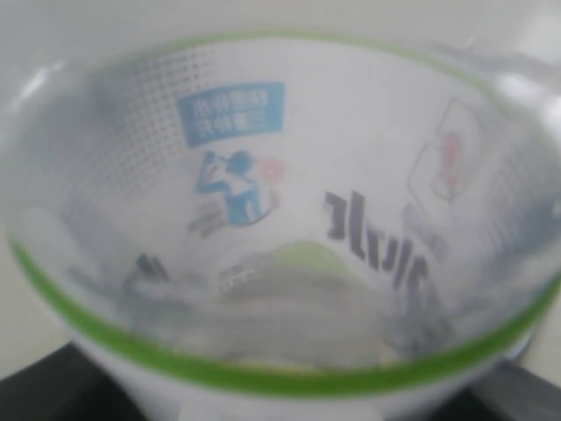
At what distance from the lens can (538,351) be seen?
17.3 cm

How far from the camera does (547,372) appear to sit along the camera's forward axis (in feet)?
0.547

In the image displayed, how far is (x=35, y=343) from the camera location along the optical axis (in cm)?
21.3

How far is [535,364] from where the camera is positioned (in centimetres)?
17.0

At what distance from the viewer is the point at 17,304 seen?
23.4 cm

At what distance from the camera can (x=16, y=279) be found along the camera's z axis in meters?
0.249
